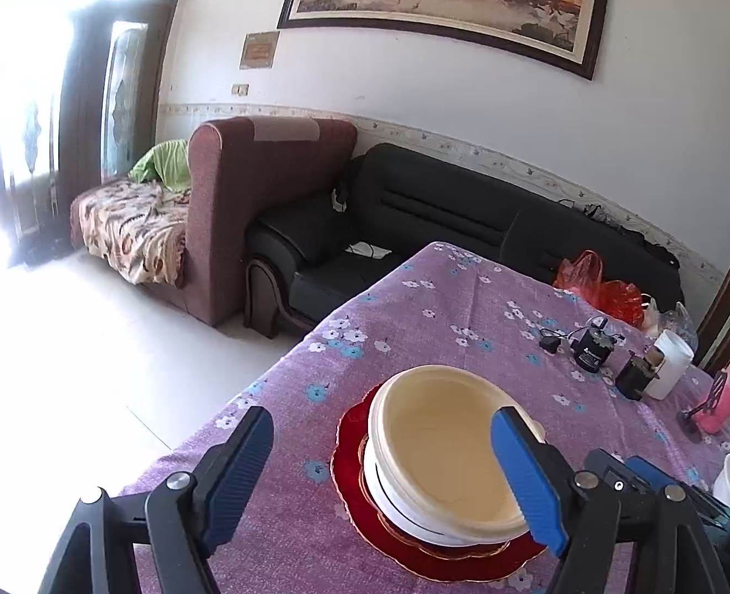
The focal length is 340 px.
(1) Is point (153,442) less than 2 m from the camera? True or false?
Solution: true
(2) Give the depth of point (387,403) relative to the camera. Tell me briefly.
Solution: 0.210 m or so.
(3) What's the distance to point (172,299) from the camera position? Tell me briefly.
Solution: Estimated at 1.479 m.
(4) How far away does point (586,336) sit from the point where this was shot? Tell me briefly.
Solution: 0.461 m or so.
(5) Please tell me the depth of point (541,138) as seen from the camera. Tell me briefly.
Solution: Close to 1.409 m.
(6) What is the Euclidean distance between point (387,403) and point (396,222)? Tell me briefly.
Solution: Somewhere around 1.417 m.
